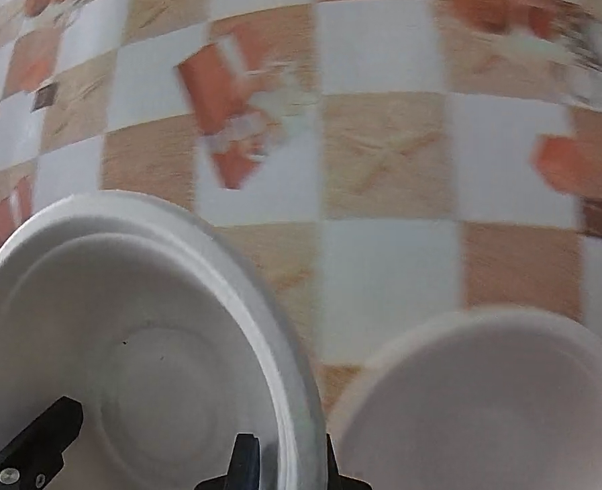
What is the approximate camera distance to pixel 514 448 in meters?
0.167

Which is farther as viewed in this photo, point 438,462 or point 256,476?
point 438,462

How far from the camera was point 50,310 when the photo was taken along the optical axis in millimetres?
132

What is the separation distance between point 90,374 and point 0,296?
0.156 feet

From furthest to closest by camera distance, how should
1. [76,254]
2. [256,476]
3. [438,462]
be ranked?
[438,462] > [76,254] > [256,476]

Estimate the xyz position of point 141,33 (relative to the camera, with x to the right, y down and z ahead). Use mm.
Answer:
(-109, -160, 257)

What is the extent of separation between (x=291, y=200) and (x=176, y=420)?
12.3 centimetres

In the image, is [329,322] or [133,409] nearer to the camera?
[133,409]

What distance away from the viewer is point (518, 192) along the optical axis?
0.191m

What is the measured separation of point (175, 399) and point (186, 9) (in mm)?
257

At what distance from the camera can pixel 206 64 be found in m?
0.240

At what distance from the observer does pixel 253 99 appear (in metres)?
0.228

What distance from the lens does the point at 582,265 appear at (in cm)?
17.8

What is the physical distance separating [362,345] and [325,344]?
0.71 inches

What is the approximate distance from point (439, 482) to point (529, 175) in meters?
0.163

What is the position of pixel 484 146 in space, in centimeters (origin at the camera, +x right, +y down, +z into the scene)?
(9.5, -5.6, 19.8)

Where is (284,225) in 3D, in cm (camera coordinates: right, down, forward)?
(-0.8, -1.0, 21.3)

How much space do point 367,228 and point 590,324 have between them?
12.8 cm

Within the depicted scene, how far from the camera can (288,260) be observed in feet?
0.687

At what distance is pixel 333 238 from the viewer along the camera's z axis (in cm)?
20.7

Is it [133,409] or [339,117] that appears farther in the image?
[339,117]

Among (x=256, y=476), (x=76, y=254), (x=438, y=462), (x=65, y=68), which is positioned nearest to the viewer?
(x=256, y=476)

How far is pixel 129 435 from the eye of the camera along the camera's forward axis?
13.7cm
